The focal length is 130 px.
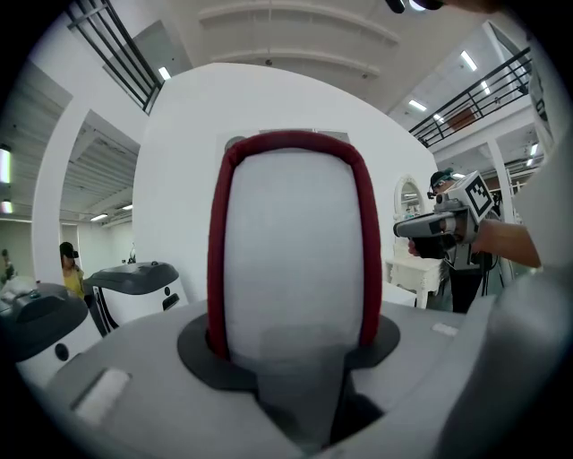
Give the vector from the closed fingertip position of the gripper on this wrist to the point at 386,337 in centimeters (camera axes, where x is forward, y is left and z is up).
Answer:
(-6.6, -3.8, 0.3)

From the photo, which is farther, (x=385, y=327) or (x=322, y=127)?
(x=322, y=127)

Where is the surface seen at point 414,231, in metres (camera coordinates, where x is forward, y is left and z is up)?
(0.171, -0.203, -0.005)

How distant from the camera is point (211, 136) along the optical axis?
2.435 feet

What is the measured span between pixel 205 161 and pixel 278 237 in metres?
0.981

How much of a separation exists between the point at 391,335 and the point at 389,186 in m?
1.582

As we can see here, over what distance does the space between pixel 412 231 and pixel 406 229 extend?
0.011 meters

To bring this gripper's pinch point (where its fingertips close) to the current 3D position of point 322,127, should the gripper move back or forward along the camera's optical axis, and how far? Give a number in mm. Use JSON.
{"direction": "forward", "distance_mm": 788}

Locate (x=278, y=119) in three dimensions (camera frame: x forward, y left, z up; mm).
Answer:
(824, 66, 790)

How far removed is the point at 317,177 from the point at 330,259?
0.136 feet

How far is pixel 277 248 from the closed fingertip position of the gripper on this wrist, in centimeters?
6.8

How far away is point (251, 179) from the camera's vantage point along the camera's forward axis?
0.218ft

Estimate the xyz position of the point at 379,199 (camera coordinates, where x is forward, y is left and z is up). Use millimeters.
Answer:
(1143, -875, 280)

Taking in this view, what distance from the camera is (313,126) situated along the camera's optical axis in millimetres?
880

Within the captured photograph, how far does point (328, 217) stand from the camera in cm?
6.2

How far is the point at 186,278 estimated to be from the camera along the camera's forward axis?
2.966ft

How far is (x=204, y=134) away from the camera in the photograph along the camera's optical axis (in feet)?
2.395

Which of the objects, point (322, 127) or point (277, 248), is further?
point (322, 127)

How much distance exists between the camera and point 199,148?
733mm

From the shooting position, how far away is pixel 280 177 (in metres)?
0.066

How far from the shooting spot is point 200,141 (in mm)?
730

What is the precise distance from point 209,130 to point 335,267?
1121 mm

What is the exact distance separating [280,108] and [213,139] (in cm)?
54.8
